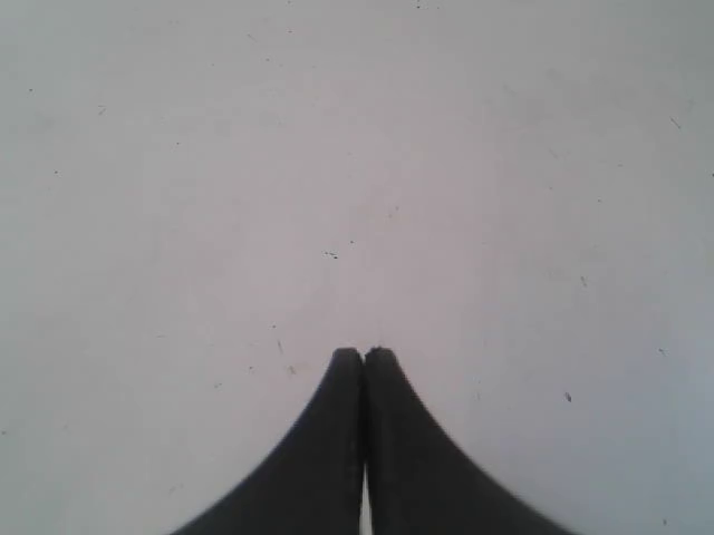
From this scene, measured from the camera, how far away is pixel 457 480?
71 millimetres

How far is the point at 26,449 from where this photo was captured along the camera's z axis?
0.254 meters

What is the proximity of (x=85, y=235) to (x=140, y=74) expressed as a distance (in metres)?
0.192

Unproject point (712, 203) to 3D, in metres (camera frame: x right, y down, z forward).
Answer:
(0.236, -0.026, 0.367)

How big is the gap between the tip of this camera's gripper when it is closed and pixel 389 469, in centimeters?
4.6

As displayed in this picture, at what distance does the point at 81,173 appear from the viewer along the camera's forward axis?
0.391m

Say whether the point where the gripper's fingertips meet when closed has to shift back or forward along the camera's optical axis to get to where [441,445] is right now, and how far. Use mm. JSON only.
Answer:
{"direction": "back", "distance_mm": 40}

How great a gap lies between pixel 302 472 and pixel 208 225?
0.299 meters

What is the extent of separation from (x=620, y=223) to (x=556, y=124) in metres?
0.110

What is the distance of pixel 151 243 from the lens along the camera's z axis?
34.4 centimetres

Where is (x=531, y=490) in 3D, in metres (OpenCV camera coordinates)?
(0.076, 0.106, 0.237)

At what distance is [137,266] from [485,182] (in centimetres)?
23.4

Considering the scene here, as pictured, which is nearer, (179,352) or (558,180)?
(179,352)

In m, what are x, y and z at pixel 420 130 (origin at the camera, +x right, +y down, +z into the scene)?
(0.050, -0.086, 0.424)

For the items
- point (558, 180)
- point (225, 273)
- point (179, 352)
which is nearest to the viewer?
point (179, 352)

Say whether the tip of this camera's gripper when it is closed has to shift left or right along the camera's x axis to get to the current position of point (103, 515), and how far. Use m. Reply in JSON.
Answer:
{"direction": "left", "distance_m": 0.109}

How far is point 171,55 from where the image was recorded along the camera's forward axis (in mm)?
498

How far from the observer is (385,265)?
329mm

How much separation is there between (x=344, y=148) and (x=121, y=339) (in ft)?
0.669

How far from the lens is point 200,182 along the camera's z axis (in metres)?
0.384

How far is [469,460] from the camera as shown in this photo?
0.077 m

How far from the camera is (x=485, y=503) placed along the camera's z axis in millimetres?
65

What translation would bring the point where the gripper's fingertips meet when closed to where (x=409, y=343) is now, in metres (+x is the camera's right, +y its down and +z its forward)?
(0.027, 0.022, 0.171)

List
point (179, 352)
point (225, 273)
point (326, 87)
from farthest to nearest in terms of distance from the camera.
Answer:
point (326, 87), point (225, 273), point (179, 352)

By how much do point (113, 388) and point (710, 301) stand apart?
1.056ft

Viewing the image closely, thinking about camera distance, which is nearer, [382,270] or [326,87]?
[382,270]

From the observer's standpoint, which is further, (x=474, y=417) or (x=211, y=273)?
(x=211, y=273)
